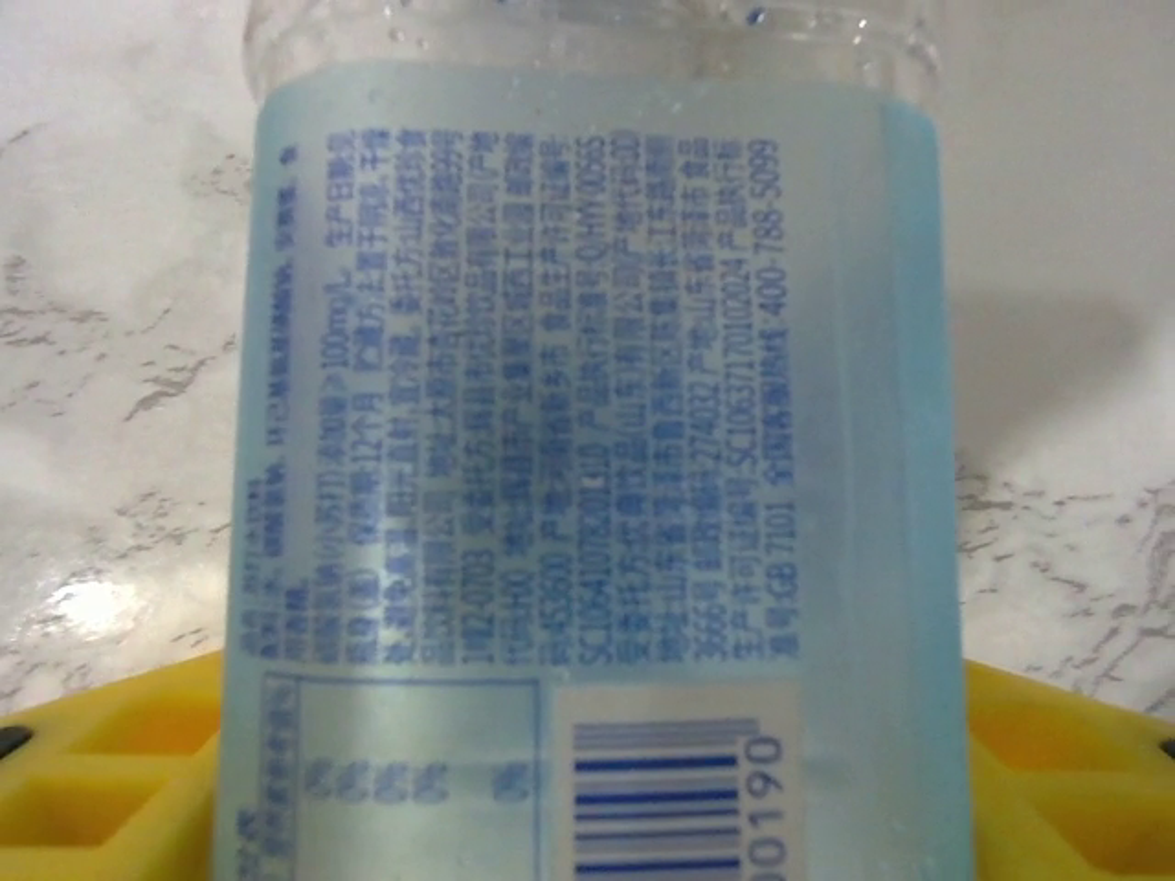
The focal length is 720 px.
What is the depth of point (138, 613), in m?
0.091
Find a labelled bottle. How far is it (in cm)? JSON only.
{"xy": [593, 604], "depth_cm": 5.2}
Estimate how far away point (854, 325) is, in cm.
5.6
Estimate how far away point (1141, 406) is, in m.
0.111
